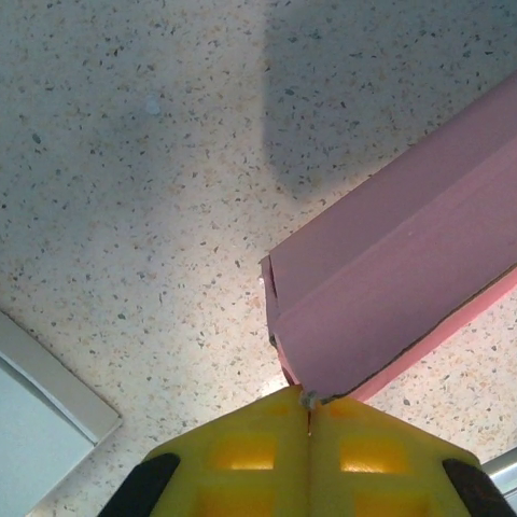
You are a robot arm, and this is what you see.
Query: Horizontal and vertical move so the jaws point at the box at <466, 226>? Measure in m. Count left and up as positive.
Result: (-0.038, +0.033)
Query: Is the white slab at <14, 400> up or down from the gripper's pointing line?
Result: down
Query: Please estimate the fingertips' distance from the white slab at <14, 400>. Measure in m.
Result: 0.193
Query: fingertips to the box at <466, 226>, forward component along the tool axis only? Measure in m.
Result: 0.029
